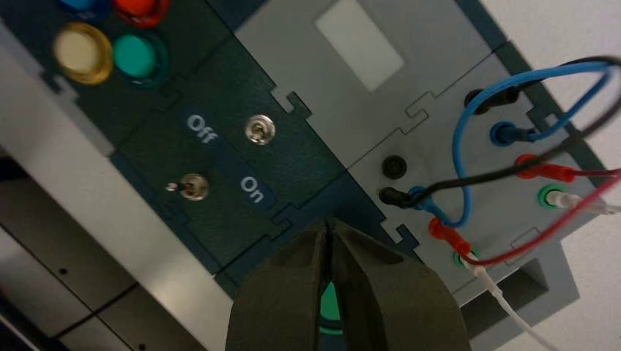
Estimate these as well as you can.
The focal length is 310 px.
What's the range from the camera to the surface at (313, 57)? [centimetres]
Around 17.2 centimetres.
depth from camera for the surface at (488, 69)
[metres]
Roughly 0.165 metres from the viewpoint.
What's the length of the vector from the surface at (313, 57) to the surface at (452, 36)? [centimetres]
My estimate is 7.4 centimetres.
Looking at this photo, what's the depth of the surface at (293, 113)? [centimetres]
Maybe 17.8 centimetres.
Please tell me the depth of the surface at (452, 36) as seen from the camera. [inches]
It's 6.5 inches away.
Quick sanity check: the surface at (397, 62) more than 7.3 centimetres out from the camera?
yes
